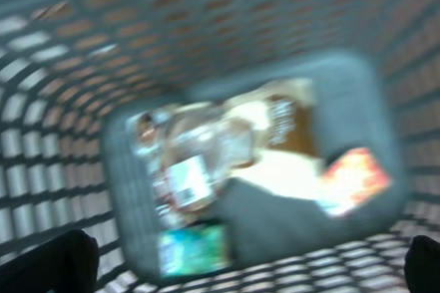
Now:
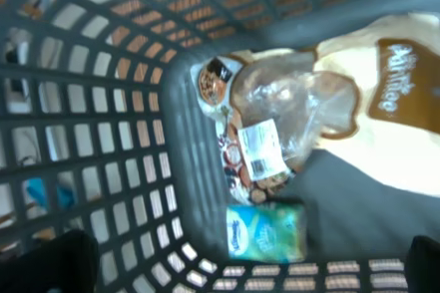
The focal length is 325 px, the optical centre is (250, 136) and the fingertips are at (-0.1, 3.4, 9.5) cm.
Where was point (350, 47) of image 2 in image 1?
[250, 101]
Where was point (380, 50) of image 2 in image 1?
[271, 103]
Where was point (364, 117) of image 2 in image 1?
[263, 148]
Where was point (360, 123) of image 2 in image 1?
[260, 153]
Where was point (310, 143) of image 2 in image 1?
[225, 172]
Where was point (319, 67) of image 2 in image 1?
[229, 115]
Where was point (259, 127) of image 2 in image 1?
[186, 162]
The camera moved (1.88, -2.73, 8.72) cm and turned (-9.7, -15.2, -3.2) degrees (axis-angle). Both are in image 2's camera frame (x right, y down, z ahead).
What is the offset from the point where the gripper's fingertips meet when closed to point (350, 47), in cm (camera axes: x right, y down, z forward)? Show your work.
In image 1: (250, 101)
Lens distortion: small
With the camera's turn undone = (250, 101) rotated by (9.7, 15.2, 3.2) degrees = (344, 44)
Disparity in x = 344 − 350 = -6 px, too small to triangulate
Estimated depth ≈ 26.3 cm
Right of the camera = (x − centre x) × depth ÷ focal length = (350 − 250) × 26.3 ÷ 325 = 8.1 cm
Down from the camera = (y − centre y) × depth ÷ focal length = (47 − 136) × 26.3 ÷ 325 = -7.2 cm
Offset = (right, down, depth) − fingertips = (8.1, -7.2, 26.3) − (-0.1, 3.4, 9.5) = (8.2, -10.6, 16.8) cm
Would closing now pinch that exact spot? no
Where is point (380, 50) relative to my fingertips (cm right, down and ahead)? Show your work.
In image 1: (271, 103)
Lens distortion: small, but the point shifts too little to triangulate reliably
Estimated depth ≈ 25.8 cm
Right of the camera = (x − centre x) × depth ÷ focal length = (380 − 250) × 25.8 ÷ 325 = 10.3 cm
Down from the camera = (y − centre y) × depth ÷ focal length = (50 − 136) × 25.8 ÷ 325 = -6.8 cm
Offset = (right, down, depth) − fingertips = (10.3, -6.8, 25.8) − (-0.1, 3.4, 9.5) = (10.4, -10.2, 16.3) cm
Would closing now pinch that exact spot? no
